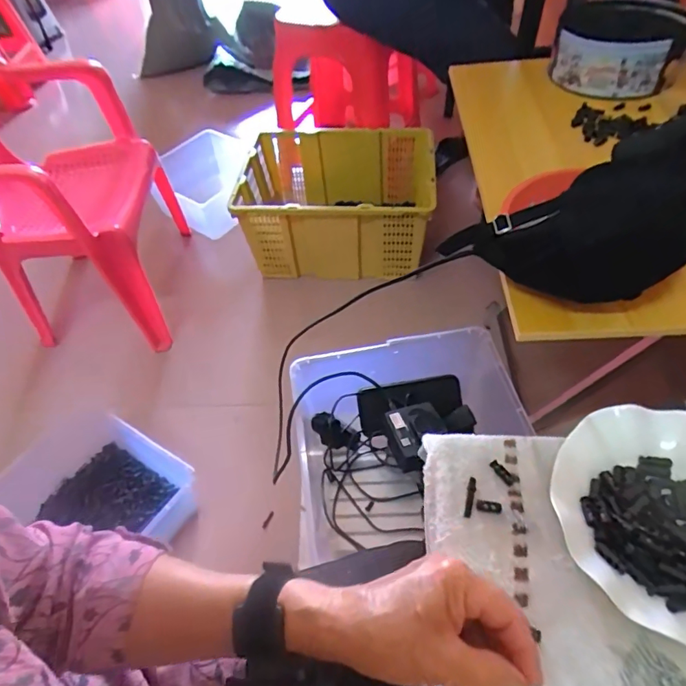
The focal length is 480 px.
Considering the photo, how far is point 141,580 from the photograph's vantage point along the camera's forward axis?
0.330m

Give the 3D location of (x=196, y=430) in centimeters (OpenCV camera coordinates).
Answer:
(-32.1, 19.2, 106.0)

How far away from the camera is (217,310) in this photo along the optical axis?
1.392 m

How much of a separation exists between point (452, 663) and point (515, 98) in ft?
2.974

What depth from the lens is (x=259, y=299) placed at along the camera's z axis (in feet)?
4.483

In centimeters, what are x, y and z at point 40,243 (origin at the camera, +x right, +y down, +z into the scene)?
(-61.2, -20.1, 98.0)

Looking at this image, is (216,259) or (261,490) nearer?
(261,490)

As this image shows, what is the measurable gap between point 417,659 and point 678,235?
15.51 inches

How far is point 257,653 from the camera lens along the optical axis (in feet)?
1.025

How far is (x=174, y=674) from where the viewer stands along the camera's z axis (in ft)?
1.314

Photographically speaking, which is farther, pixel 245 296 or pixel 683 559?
pixel 245 296

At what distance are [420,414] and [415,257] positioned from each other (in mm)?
634

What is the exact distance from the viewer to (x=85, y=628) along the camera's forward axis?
319 millimetres

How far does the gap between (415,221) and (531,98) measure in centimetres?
34.5

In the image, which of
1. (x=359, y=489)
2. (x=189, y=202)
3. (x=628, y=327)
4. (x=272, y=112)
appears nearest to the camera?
(x=628, y=327)

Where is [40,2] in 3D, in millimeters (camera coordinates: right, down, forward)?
(-1315, -1480, 2105)

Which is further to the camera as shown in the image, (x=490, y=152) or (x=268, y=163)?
(x=268, y=163)

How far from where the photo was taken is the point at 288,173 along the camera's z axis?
142.1cm

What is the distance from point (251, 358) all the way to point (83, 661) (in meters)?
1.101

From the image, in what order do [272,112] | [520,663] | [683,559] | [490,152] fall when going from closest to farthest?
[520,663], [683,559], [490,152], [272,112]

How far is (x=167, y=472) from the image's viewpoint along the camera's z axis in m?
0.952

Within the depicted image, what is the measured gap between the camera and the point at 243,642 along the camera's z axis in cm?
31.3

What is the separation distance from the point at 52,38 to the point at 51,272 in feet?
5.010
